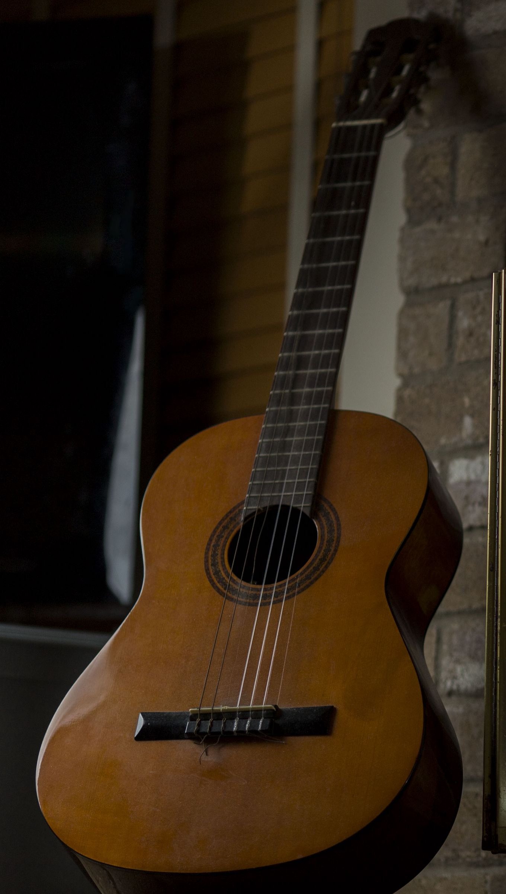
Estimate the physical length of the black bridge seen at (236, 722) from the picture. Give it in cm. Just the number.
18

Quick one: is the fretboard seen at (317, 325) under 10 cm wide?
yes

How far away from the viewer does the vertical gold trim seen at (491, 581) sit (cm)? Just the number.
140

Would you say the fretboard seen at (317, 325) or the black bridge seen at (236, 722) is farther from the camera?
fretboard

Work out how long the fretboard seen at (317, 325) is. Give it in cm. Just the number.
44

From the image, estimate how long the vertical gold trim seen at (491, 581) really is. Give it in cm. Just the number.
55

